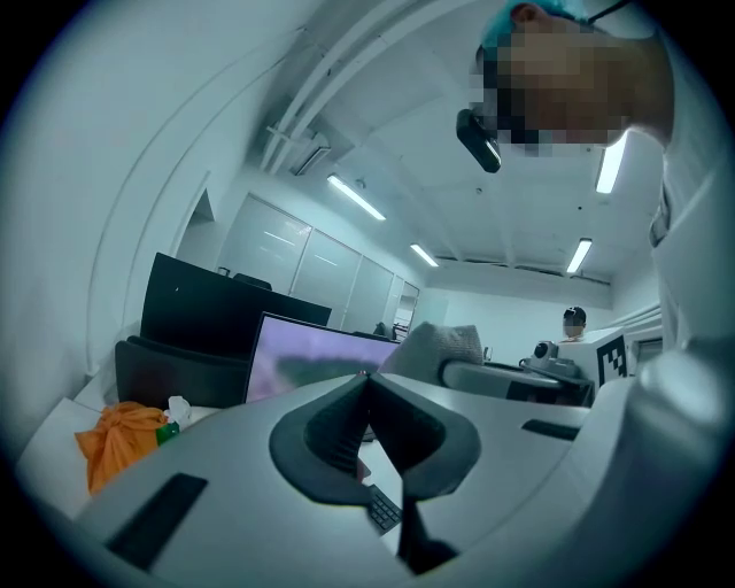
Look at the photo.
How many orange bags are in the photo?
There is one orange bag.

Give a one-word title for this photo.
Workspace

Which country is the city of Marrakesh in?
Morocco

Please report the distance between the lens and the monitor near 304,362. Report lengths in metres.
Approx. 0.3 metres.

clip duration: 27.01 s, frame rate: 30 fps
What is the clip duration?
27.01 s

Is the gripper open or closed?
The gripper's tips are touching, so it is closed.

